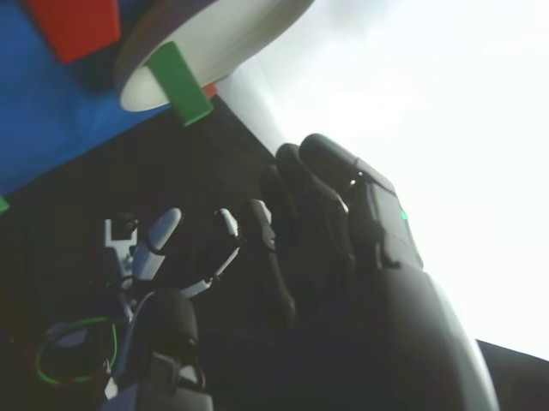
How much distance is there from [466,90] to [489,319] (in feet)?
1.650

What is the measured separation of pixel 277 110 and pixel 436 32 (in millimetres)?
316

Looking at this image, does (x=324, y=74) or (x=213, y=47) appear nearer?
(x=213, y=47)

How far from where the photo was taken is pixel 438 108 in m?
0.414

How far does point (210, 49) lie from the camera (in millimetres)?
319

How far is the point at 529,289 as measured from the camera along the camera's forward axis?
0.513 metres

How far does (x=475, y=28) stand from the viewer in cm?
33.0

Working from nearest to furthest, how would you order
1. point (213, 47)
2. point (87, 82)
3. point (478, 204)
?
1. point (87, 82)
2. point (213, 47)
3. point (478, 204)

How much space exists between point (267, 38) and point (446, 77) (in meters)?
0.245

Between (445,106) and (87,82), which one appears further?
(445,106)

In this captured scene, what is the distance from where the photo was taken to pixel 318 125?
55.7 cm

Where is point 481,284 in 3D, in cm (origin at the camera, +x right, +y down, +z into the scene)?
(38.1, 13.4, 57.0)

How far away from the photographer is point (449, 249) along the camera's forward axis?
0.562 meters

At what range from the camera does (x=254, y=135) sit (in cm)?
63.6

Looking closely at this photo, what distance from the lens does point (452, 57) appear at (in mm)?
363

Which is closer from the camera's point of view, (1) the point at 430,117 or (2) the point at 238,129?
(1) the point at 430,117

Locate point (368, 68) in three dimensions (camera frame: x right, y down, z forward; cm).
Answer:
(11.4, -23.2, 43.3)

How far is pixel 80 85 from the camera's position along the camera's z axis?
22.7 centimetres

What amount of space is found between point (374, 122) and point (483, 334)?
0.555 m

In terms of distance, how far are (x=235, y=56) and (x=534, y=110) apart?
379 millimetres

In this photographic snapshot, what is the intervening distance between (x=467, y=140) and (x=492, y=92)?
75 mm

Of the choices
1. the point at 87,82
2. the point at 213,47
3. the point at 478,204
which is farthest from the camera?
the point at 478,204

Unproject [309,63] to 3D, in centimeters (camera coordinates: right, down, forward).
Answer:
(2.6, -26.4, 47.9)
